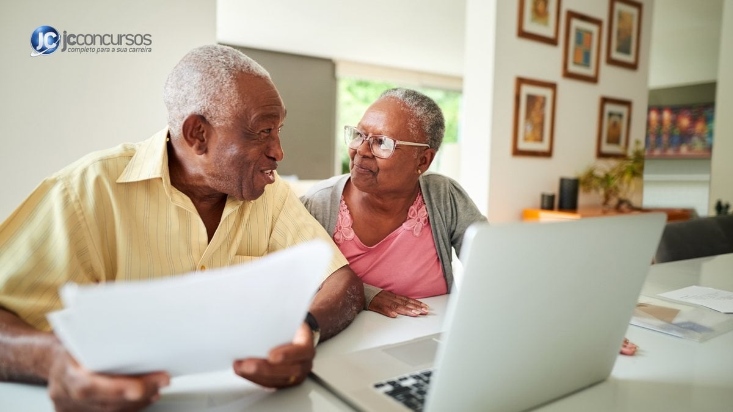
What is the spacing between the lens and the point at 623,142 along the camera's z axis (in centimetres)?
415

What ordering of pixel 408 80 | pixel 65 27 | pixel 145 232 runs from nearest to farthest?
1. pixel 145 232
2. pixel 65 27
3. pixel 408 80

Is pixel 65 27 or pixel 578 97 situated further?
pixel 578 97

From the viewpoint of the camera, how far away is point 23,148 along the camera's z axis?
2.00m

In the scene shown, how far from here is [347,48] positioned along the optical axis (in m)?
6.62

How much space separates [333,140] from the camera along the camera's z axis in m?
7.47

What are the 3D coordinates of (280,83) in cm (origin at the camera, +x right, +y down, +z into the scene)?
(-123, -173, 689)

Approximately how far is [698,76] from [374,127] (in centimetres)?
395

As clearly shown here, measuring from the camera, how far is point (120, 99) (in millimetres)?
2180

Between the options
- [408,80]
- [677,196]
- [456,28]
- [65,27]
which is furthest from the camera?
[408,80]

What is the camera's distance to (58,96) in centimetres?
204

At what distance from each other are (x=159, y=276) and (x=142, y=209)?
0.15 m

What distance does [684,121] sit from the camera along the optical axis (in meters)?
4.18

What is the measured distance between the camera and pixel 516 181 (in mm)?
3527

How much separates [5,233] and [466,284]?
80 cm

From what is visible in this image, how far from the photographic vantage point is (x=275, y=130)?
1118 mm

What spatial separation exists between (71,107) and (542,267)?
215 cm

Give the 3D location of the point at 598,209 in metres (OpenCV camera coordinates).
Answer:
(1.86, 0.02, 3.88)

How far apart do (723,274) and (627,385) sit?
1.19 metres

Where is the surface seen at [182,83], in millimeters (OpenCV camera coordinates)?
(-396, -264, 1049)

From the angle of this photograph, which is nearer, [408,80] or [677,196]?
[677,196]

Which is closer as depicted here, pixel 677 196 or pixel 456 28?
pixel 677 196

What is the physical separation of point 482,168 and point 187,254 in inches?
104
